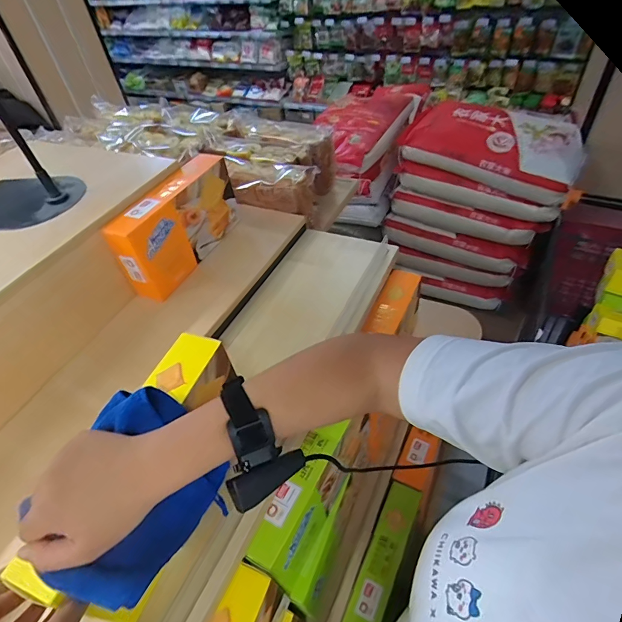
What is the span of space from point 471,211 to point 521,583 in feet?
5.17

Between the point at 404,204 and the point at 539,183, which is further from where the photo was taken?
the point at 404,204

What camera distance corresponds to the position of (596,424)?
0.719ft

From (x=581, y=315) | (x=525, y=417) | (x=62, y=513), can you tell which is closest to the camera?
(x=525, y=417)

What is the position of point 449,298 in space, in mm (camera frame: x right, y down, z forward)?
(694, -62, 1969)

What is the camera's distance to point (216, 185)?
74.1 centimetres

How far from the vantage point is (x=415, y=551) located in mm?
706

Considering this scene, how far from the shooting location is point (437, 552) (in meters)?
0.27

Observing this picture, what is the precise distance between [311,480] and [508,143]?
1416mm

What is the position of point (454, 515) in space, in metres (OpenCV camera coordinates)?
(0.105, 0.150, 0.289)

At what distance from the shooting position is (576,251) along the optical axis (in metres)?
1.54

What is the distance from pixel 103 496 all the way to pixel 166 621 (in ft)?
0.65

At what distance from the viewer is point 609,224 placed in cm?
142.2

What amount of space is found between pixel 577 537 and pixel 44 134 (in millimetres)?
1472

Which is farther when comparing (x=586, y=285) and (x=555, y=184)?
(x=586, y=285)

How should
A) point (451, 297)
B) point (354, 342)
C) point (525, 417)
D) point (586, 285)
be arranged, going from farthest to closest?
point (451, 297), point (586, 285), point (354, 342), point (525, 417)

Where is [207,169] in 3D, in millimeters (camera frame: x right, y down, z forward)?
(-187, -257, 711)

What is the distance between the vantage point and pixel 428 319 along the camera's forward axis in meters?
1.36

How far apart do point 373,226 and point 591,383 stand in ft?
5.73

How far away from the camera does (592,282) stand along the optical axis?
1.66 metres

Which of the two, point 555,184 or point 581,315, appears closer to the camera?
point 581,315

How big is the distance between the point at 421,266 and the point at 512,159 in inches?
26.29

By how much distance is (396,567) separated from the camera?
25.78 inches
